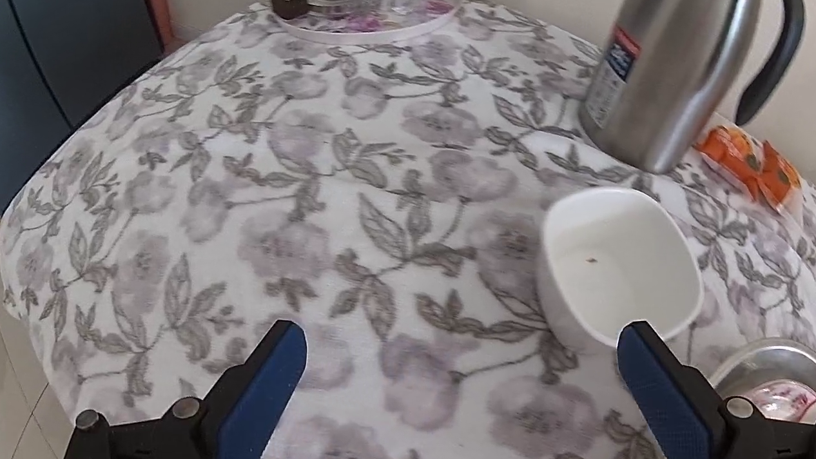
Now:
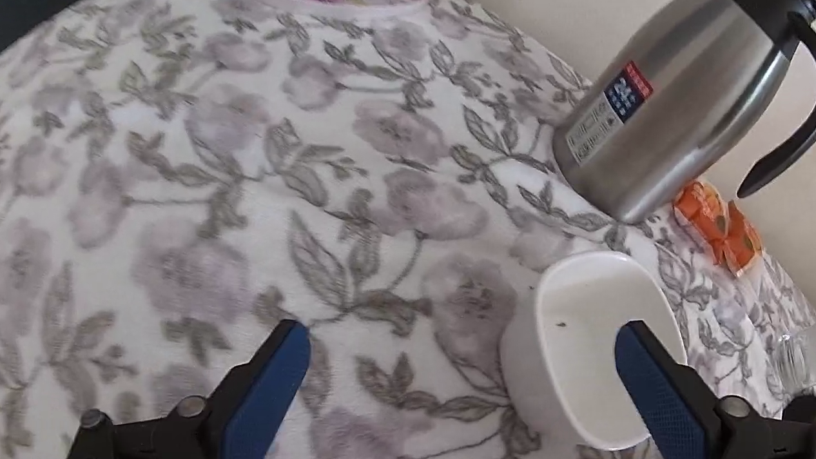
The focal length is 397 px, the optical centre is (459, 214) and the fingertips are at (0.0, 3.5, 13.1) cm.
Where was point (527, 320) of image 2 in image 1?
[543, 257]
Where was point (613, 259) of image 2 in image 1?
[617, 194]
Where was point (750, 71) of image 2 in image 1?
[723, 11]
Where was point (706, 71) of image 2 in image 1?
[687, 20]
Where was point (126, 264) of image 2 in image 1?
[233, 248]
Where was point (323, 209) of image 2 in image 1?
[384, 189]
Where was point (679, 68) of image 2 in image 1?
[661, 24]
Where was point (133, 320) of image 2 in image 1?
[240, 286]
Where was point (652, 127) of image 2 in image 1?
[652, 81]
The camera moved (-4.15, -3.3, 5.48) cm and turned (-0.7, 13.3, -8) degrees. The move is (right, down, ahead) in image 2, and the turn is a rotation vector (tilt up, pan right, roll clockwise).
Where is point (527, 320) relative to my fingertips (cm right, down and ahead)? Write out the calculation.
In image 1: (543, 257)
Lens distortion: small
With the camera's turn undone = (543, 257) rotated by (0.7, -13.3, 8) degrees = (444, 256)
Disparity in x = 444 - 527 = -83 px
Pixels from centre = 444 - 459 = -15 px
Depth = (focal length * move right - pixels from centre * move ahead) / disparity = (397 * (-4.15) - (-15) * 5.48) / (-83) = (-1647.55 - (-82.2)) / (-83) = -1565.35 / (-83) = 18.9 cm
Right of the camera ≈ 3.4 cm
Down from the camera ≈ 5.2 cm
Offset = (right, down, depth) - fingertips = (3.4, 5.2, 18.9) - (0.0, 3.5, 13.1) = (3.4, 1.7, 5.8) cm
Between the fingers? no
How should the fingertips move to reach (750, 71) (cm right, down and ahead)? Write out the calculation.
In image 1: (723, 11)
Lens distortion: noticeable, but triangulation still works here
With the camera's turn undone = (723, 11) rotated by (0.7, -13.3, 8) degrees = (629, 58)
Disparity in x = 629 - 750 = -121 px
Pixels from centre = 629 - 459 = 170 px
Depth = (focal length * move right - pixels from centre * move ahead) / disparity = (397 * (-4.15) - 170 * 5.48) / (-121) = (-1647.55 - 931.6) / (-121) = -2579.15 / (-121) = 21.3 cm
Right of the camera ≈ 20.8 cm
Down from the camera ≈ -10.2 cm
Offset = (right, down, depth) - fingertips = (20.8, -10.2, 21.3) - (0.0, 3.5, 13.1) = (20.8, -13.7, 8.2) cm
Between the fingers? no
